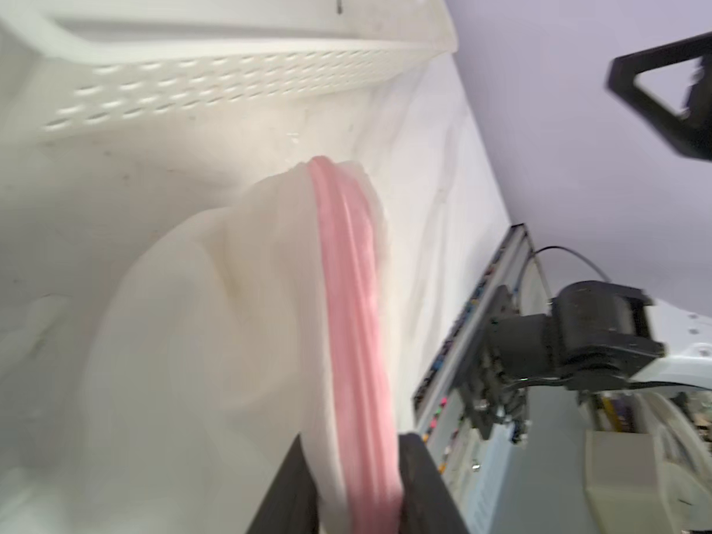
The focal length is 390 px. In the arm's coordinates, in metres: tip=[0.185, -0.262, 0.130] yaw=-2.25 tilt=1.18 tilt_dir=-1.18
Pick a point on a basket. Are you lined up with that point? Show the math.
Basket: pixel (110, 7)
Going straight down, the gripper lands at: (146, 452)
Error right in the picture ≈ -0.068 m
Error up in the picture ≈ 0.183 m
Picture right, in the arm's axes = (cos(yaw), sin(yaw)) = (cos(-2.25), sin(-2.25)) = (-0.628, -0.778)
Picture up, in the arm's axes = (-sin(yaw), cos(yaw)) = (0.778, -0.628)
Move = error right · picture right + error up · picture up = -0.068 · (-0.628, -0.778) + 0.183 · (0.778, -0.628) = (0.185, -0.062) m
New position = tip + move = (0.185, -0.262) + (0.185, -0.062) = (0.370, -0.324) m
Distance to move = √(0.185² + (-0.062)²) = 0.195 m
Lined up (within 0.02 m)? 0.195 ≥ 0.02, so no
